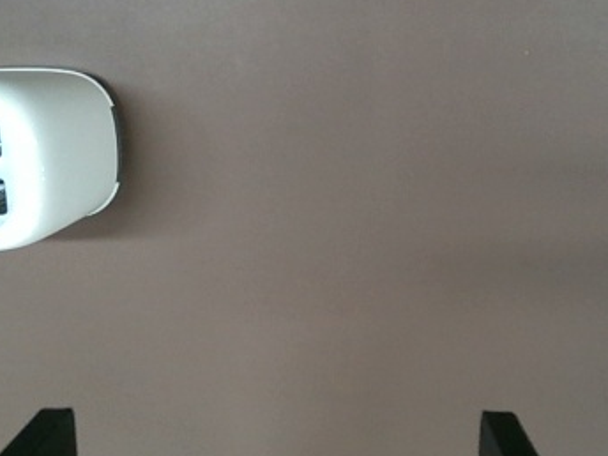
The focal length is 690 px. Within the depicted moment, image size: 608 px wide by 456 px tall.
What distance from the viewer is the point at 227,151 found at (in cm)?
63.4

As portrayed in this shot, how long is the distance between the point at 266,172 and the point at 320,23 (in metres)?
0.143

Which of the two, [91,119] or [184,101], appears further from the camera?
[184,101]

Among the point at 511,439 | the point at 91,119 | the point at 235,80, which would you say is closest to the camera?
the point at 511,439

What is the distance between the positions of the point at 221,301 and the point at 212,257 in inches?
1.76

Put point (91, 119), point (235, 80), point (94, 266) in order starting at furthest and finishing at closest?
1. point (94, 266)
2. point (235, 80)
3. point (91, 119)

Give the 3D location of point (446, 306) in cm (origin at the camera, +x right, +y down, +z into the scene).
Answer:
(13.6, 7.4, 65.4)

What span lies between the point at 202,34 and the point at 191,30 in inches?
0.40

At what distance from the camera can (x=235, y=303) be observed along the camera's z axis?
0.669 m

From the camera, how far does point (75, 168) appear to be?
54.3 centimetres

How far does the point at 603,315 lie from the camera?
64.4 cm

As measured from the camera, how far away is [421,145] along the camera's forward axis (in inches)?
24.38

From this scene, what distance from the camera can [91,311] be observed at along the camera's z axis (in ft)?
2.239

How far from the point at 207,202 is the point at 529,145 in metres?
0.301

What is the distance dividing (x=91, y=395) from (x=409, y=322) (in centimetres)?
32.8

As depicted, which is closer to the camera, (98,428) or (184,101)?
(184,101)

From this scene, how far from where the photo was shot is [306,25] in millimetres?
602

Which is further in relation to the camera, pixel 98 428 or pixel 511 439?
pixel 98 428

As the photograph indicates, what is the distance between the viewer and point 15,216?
0.501 meters

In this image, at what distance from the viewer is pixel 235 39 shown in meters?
0.609

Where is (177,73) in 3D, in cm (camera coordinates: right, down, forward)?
(-11.5, -14.1, 62.1)

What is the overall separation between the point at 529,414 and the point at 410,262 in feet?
0.637

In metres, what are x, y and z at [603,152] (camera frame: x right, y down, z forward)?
(0.271, -0.068, 0.608)
